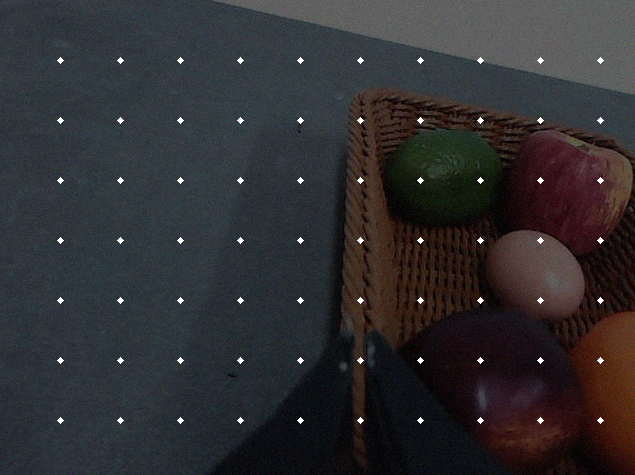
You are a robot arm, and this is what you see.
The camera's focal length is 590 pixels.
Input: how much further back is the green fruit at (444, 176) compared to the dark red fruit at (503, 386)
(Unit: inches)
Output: 5
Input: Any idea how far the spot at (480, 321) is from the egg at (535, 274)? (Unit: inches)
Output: 3
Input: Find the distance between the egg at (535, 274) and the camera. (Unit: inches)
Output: 11
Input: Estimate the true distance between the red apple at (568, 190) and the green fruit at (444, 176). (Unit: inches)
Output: 3
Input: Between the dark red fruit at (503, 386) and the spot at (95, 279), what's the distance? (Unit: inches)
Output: 8
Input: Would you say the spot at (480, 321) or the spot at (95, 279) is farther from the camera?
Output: spot at (95, 279)
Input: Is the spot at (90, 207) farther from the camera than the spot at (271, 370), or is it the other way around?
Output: spot at (90, 207)
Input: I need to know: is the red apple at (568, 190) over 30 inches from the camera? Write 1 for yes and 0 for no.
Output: 0
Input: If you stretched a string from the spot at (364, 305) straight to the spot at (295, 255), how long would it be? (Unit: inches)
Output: 5
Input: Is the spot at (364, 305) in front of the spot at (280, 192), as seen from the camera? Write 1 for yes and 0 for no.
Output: 1
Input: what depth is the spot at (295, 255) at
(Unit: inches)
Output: 13
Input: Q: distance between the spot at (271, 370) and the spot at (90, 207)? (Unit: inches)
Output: 6
